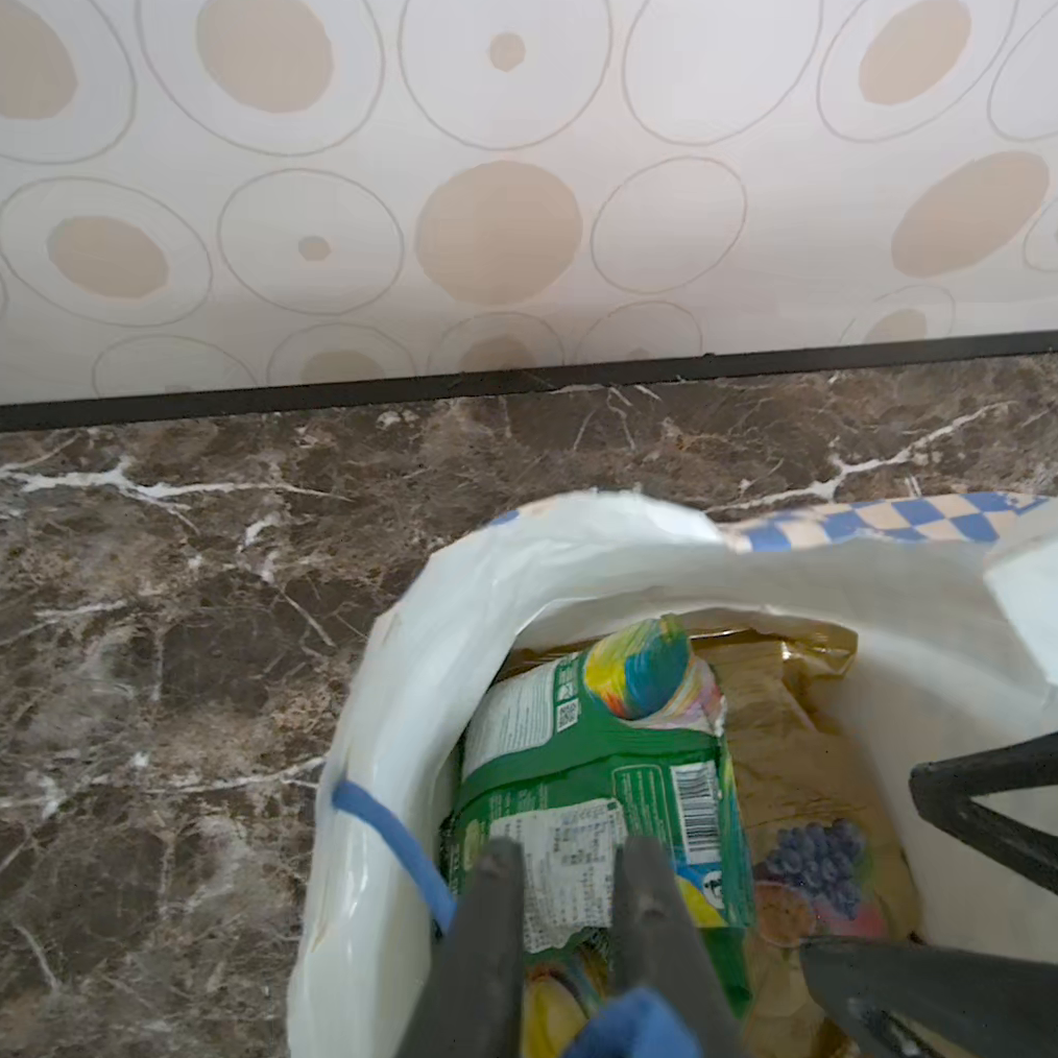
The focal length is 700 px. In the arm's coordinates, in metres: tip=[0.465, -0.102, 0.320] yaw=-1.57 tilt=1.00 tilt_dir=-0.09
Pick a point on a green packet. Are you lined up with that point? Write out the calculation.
Green packet: at (591, 740)
Spot straight below the gripper: (481, 911)
Offset right in the picture ≈ 0.040 m
Offset up in the picture ≈ 0.057 m
Picture right, in the arm's axes = (cos(yaw), sin(yaw)) = (cos(-1.57), sin(-1.57)) = (0.001, -1.000)
Picture up, in the arm's axes = (-sin(yaw), cos(yaw)) = (1.000, 0.001)
Move = offset right × picture right + offset up × picture up = 0.040 × (0.001, -1.000) + 0.057 × (1.000, 0.001) = (0.057, -0.040) m
Target = tip + move = (0.465, -0.102) + (0.057, -0.040) = (0.522, -0.142) m
Length of the move = √(0.057² + (-0.040)²) = 0.070 m
Lined up (within 0.02 m)? 0.070 ≥ 0.02, so no
